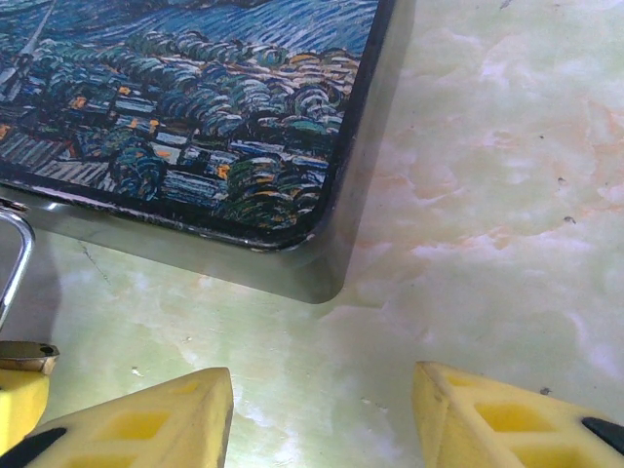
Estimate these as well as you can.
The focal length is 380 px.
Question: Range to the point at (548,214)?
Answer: around 16.3 centimeters

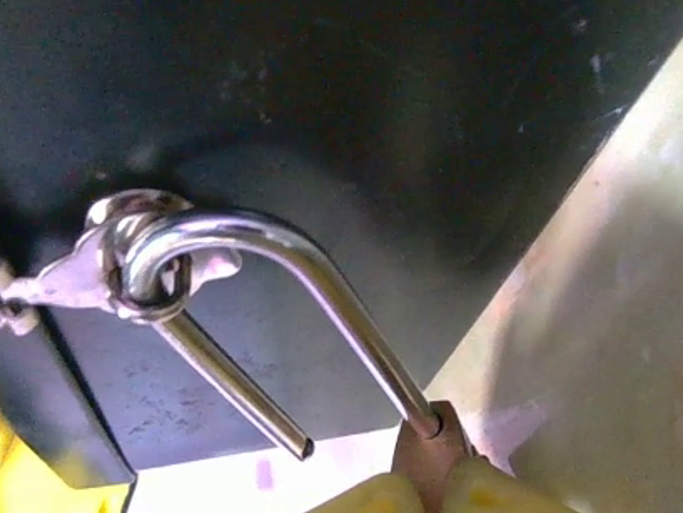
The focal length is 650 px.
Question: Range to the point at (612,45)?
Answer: around 6.9 centimeters

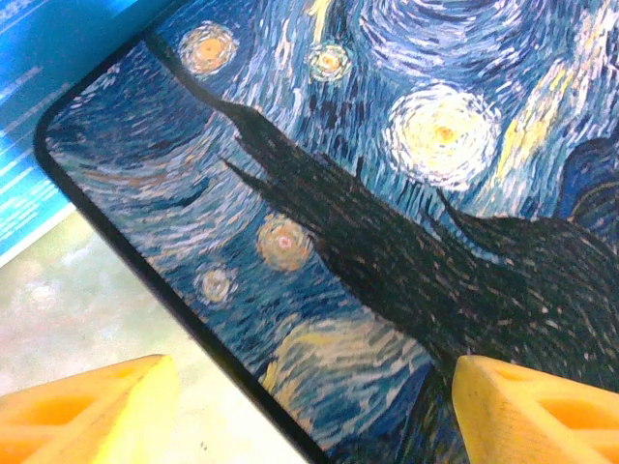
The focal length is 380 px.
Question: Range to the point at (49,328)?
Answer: around 18.5 centimeters

